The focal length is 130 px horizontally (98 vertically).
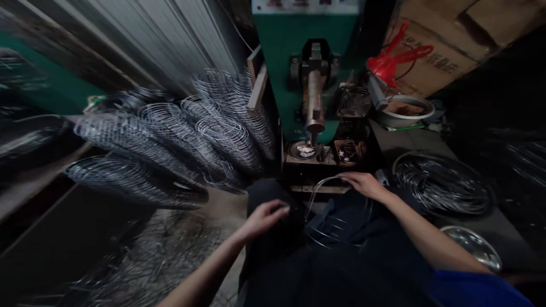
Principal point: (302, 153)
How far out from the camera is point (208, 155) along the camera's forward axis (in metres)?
0.79

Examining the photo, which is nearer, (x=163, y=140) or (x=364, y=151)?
(x=163, y=140)

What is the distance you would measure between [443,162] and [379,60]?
0.68 meters

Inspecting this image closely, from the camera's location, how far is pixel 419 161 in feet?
2.10

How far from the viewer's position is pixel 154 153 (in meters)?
0.63

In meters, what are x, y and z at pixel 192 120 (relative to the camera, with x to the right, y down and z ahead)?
(-0.506, -0.200, 0.612)

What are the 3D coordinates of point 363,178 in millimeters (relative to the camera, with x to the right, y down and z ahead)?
(166, 91, 368)

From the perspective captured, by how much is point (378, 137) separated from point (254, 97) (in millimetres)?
766

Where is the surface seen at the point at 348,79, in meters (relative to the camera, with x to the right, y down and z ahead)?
(0.176, -0.375, 0.512)

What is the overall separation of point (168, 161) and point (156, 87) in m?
1.04

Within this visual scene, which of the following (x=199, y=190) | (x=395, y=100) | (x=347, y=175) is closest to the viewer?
(x=347, y=175)

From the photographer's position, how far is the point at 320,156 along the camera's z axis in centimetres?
93.3

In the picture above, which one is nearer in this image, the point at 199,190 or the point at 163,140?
the point at 163,140

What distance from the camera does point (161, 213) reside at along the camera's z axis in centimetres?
94.3

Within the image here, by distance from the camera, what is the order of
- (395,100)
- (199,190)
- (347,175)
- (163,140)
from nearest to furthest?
(347,175) → (163,140) → (395,100) → (199,190)

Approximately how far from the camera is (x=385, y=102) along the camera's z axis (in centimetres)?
36.3

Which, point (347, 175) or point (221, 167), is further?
point (221, 167)

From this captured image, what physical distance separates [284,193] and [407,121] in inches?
37.09

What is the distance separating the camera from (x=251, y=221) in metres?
0.30

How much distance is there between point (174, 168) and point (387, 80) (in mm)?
1219

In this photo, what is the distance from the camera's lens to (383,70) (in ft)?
1.68

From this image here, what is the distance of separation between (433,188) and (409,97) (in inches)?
28.85

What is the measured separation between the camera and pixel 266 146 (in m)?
0.90
